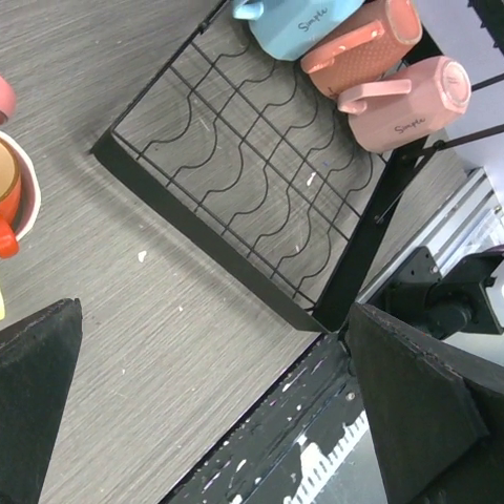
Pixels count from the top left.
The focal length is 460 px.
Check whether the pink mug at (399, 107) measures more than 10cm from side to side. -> No.
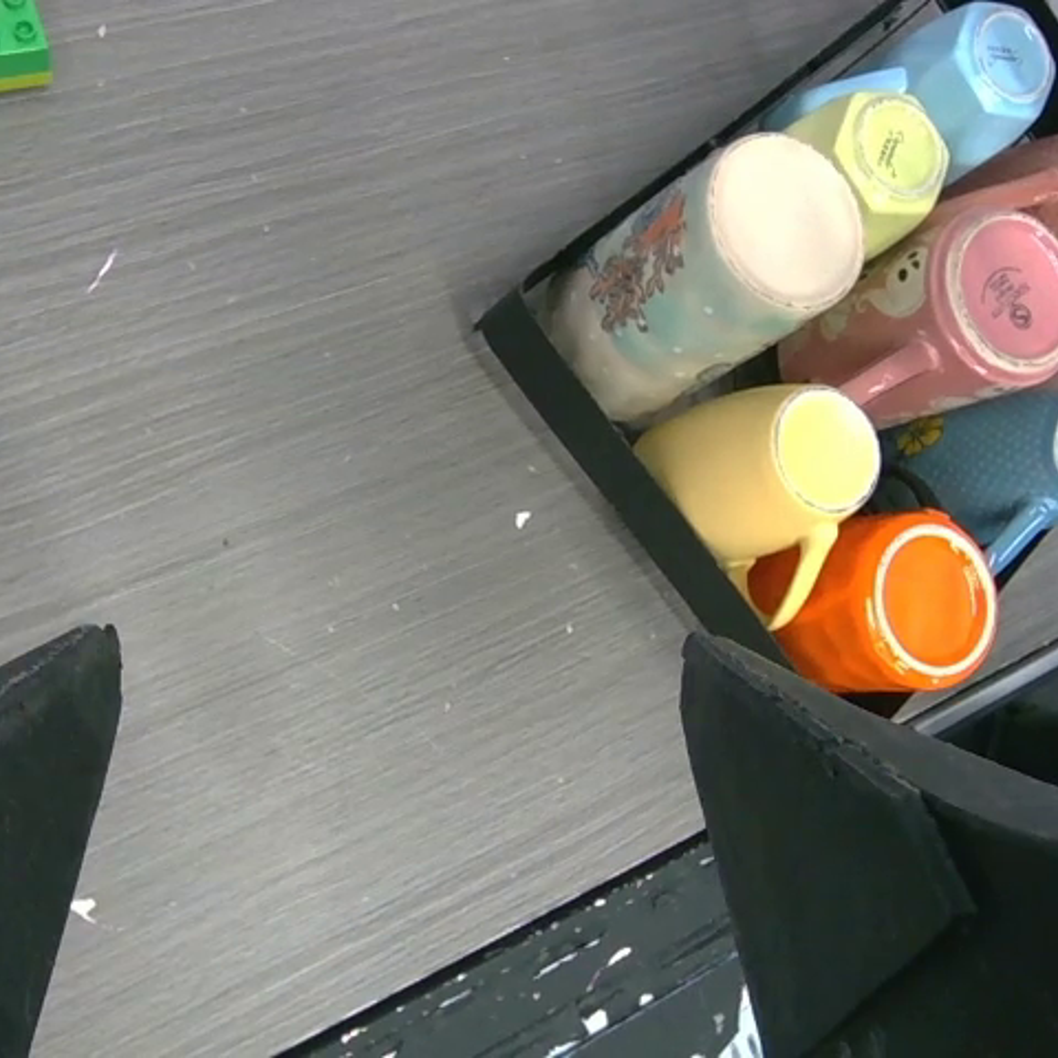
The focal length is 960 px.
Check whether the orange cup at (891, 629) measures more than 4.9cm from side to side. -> Yes.
